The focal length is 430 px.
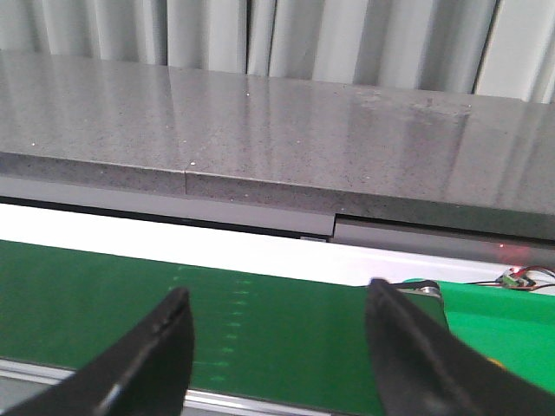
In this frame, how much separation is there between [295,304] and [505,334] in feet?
0.85

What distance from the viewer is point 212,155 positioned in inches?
26.30

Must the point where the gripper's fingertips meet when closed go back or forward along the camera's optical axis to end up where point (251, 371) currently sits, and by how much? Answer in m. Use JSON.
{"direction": "forward", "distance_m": 0.238}

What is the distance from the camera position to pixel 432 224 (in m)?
0.60

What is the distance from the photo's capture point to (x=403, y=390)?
0.09 m

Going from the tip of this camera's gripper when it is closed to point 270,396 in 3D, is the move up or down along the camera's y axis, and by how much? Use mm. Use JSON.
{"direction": "down", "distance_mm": 123}

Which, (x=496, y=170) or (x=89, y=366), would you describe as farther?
(x=496, y=170)

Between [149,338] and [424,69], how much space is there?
4.052 feet

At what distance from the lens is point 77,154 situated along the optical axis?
0.64m

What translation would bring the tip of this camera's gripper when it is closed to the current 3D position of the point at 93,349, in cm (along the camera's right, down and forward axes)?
(-15.7, 9.7, 24.9)

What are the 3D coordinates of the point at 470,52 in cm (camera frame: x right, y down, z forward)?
(50.3, -37.4, 110.7)

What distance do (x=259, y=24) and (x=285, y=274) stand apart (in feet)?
2.67

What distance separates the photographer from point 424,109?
956 mm

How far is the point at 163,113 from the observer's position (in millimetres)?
828

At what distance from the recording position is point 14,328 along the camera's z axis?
1.240 feet

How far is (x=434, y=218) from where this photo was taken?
23.27 inches

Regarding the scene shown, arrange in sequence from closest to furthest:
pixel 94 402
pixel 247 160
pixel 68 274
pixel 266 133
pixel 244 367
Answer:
1. pixel 94 402
2. pixel 244 367
3. pixel 68 274
4. pixel 247 160
5. pixel 266 133

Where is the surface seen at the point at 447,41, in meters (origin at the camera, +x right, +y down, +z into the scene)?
(0.457, -0.414, 1.137)

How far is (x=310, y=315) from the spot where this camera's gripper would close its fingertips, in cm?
30.9

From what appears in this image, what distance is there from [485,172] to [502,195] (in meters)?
0.08

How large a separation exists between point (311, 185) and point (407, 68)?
73.3cm

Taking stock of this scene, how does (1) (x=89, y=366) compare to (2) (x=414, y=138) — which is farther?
(2) (x=414, y=138)

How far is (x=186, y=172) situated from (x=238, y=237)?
12.3cm

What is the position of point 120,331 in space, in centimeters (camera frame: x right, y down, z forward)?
(-13.8, 11.9, 38.4)

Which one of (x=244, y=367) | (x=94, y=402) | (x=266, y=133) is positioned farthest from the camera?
(x=266, y=133)

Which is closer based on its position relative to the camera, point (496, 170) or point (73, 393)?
point (73, 393)

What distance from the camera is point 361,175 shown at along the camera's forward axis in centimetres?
63.6
